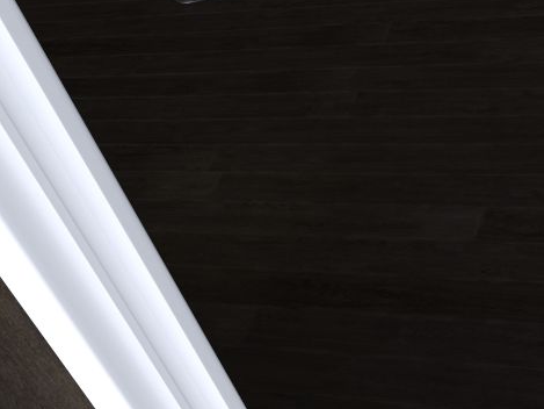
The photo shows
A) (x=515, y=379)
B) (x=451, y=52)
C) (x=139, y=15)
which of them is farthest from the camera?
(x=139, y=15)

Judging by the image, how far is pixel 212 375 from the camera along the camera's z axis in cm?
27

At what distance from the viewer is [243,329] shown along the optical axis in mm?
2335

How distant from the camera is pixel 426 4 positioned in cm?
306

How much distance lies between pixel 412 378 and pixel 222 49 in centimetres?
150

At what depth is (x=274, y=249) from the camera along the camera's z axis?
8.17ft

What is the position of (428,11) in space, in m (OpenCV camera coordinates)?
(0.47, -0.58, 3.02)

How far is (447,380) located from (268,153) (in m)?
0.95

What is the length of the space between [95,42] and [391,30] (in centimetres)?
108

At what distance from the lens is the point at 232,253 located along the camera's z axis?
99.5 inches

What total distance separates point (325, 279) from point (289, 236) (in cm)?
19

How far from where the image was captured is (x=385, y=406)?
80.7 inches

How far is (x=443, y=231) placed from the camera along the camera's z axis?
92.1 inches

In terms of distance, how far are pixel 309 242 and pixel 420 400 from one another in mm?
563

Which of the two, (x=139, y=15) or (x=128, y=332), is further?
(x=139, y=15)

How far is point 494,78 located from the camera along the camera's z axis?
2688 millimetres

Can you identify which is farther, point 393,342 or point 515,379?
point 393,342

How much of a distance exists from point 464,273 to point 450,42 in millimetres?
892

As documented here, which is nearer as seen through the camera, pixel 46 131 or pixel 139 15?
pixel 46 131

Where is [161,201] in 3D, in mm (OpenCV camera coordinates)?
(-288, -9, 2770)

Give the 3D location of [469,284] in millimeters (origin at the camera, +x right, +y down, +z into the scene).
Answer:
(425, 172, 2201)

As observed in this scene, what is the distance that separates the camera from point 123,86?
326cm

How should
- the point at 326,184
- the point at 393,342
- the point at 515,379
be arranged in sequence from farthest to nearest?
1. the point at 326,184
2. the point at 393,342
3. the point at 515,379
